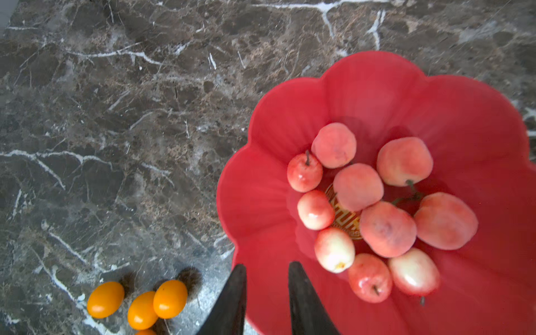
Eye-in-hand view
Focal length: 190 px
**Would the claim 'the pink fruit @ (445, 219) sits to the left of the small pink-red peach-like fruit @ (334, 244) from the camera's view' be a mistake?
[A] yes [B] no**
A

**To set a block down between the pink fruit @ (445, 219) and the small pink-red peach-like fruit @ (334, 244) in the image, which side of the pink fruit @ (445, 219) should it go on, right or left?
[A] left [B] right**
A

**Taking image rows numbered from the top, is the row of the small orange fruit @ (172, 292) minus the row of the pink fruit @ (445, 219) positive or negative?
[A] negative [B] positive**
B

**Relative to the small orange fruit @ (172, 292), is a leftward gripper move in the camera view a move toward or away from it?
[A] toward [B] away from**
A

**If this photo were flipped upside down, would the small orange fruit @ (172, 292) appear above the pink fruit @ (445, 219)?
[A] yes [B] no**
A

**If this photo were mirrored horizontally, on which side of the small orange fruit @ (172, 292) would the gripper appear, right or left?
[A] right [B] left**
B

